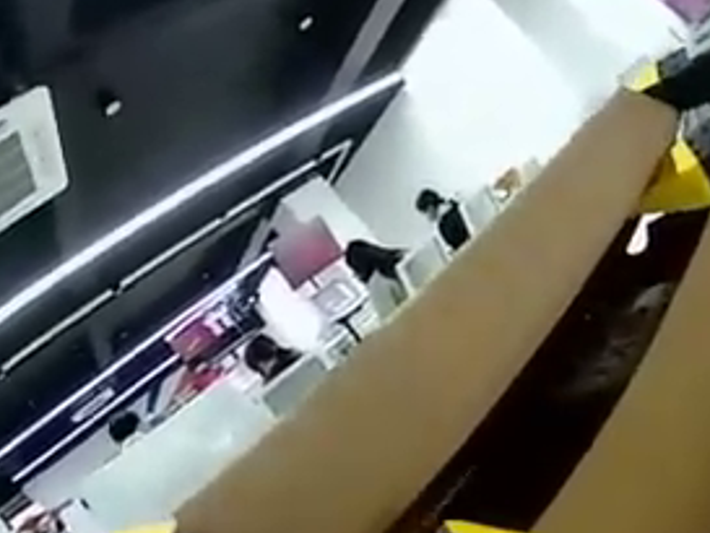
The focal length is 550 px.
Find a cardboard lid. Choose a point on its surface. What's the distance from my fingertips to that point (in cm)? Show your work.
Where the fingertips would meet: pixel (289, 504), depth ≈ 12.4 cm
Cardboard lid: pixel (302, 505), depth ≈ 12.3 cm
Forward = object depth - fingertip depth = 12.3 - 12.4 = -0.1 cm
Right of the fingertips ≈ 0.3 cm
Down from the fingertips ≈ 0.0 cm
Total distance = sqrt(forward^2 + right^2 + down^2) = sqrt((-0.1)^2 + 0.3^2 + 0.0^2) = 0.3 cm
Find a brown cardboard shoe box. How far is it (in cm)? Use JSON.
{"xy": [568, 391], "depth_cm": 19.4}
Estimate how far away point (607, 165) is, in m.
0.199
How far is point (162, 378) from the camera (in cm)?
542.3
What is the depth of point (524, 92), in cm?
468.9
